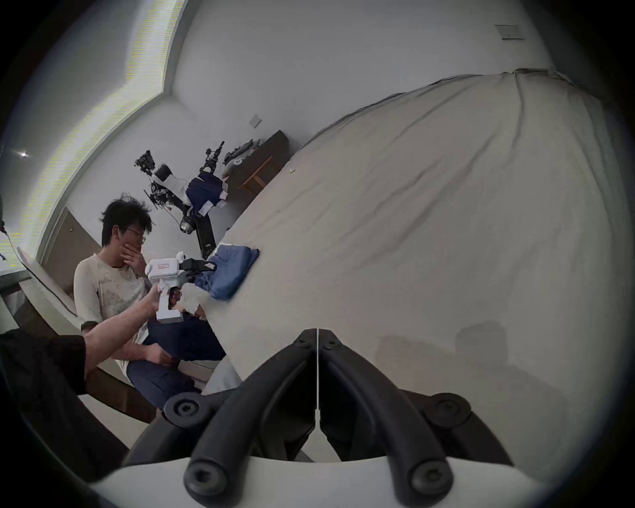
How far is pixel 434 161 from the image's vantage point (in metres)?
0.283

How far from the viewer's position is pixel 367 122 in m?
0.720

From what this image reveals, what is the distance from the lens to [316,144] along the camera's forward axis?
1050mm

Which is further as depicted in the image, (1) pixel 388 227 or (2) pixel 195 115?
(2) pixel 195 115

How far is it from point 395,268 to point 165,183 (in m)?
1.571

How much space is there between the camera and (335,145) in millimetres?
769

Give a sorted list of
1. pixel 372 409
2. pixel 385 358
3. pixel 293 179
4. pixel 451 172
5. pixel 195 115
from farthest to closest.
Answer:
pixel 195 115
pixel 293 179
pixel 451 172
pixel 385 358
pixel 372 409

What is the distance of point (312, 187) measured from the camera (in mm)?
570

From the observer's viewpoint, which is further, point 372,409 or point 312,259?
point 312,259

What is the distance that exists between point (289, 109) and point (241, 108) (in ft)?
1.859

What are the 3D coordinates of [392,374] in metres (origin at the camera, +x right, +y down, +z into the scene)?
(0.071, 0.114, 0.146)

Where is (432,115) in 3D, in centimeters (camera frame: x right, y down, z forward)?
(35.1, -42.3, 39.9)

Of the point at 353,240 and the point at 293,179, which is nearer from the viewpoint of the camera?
the point at 353,240

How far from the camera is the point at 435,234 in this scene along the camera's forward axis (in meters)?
0.207

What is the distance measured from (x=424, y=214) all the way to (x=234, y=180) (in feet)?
5.507

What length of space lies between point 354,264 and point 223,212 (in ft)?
6.971

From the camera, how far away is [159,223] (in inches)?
62.62

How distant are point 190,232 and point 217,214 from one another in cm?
61.2

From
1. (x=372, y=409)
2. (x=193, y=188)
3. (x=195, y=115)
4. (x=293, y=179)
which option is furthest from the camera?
(x=195, y=115)

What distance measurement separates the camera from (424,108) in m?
0.467

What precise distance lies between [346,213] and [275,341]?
264 mm

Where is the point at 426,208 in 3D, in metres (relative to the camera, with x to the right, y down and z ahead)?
(0.158, -0.067, 0.239)

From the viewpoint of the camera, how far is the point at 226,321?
1.324 feet
